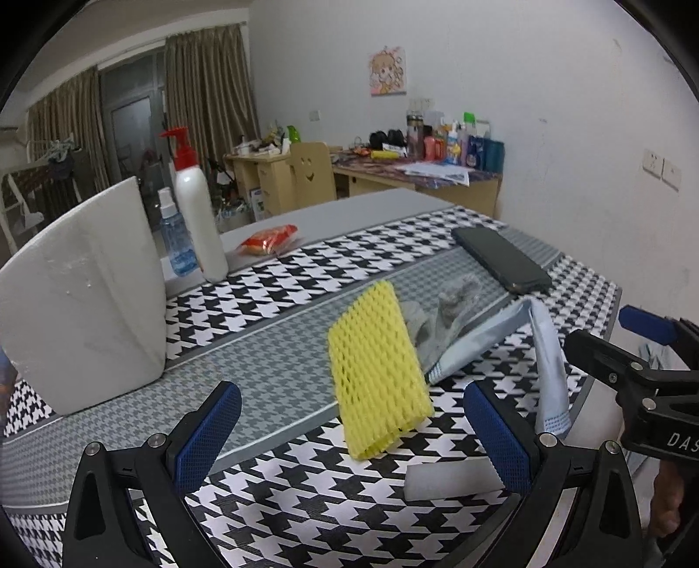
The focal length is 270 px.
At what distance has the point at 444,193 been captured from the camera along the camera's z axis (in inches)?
28.82

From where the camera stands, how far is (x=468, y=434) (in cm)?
15.1

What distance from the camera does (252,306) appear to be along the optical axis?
271mm

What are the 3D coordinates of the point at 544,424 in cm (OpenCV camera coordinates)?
(11.5, 7.2, 11.8)

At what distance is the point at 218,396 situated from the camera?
91 mm

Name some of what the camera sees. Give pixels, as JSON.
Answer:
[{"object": "yellow net", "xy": [376, 372]}]

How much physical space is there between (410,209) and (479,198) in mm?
614

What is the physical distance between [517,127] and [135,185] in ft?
4.004

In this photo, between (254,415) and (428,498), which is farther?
(254,415)

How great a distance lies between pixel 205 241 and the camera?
0.278 meters

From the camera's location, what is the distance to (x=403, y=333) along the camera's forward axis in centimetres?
15.7

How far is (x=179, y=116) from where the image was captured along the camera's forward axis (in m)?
2.238

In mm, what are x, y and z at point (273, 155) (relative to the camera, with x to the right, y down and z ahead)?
(-546, -1037, 1619)

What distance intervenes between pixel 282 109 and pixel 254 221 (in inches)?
50.19

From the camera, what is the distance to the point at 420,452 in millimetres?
145

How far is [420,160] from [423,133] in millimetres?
157

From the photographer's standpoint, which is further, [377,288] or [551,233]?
[551,233]

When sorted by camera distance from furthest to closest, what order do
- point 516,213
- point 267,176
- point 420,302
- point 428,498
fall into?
point 267,176 > point 516,213 > point 420,302 > point 428,498
